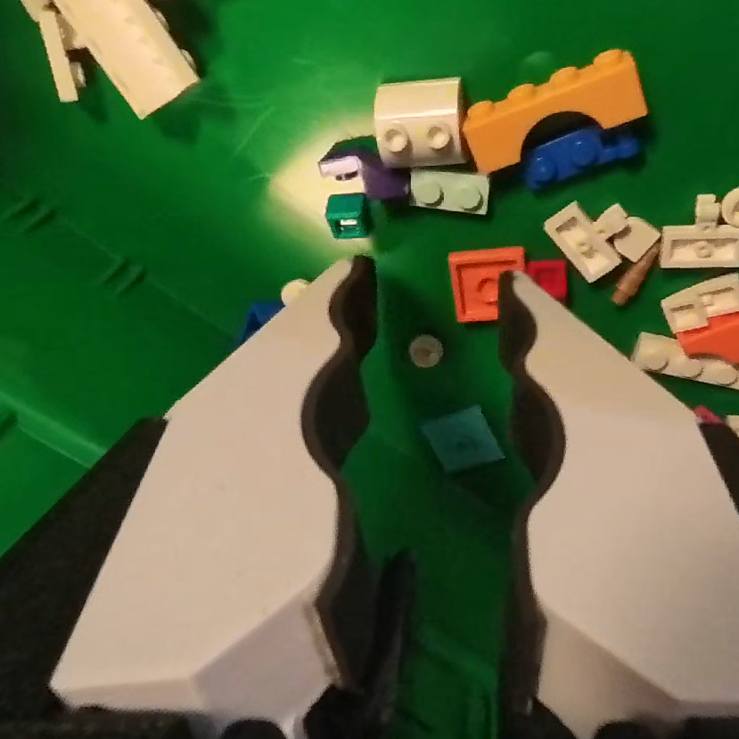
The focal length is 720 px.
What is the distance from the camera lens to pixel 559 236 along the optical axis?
0.473 ft

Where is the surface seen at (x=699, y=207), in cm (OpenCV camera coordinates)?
(6.6, -3.2, 13.5)

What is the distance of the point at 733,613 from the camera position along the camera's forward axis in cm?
6.8

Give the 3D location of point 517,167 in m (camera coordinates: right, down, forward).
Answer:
(0.031, -0.041, 0.142)

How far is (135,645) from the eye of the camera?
7.0 centimetres

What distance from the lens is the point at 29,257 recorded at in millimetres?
161

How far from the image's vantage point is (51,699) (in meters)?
0.067

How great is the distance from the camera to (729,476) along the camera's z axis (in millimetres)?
83

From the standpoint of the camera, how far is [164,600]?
0.242ft

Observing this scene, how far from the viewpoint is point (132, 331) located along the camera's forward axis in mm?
164

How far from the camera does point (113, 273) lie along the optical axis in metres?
0.170
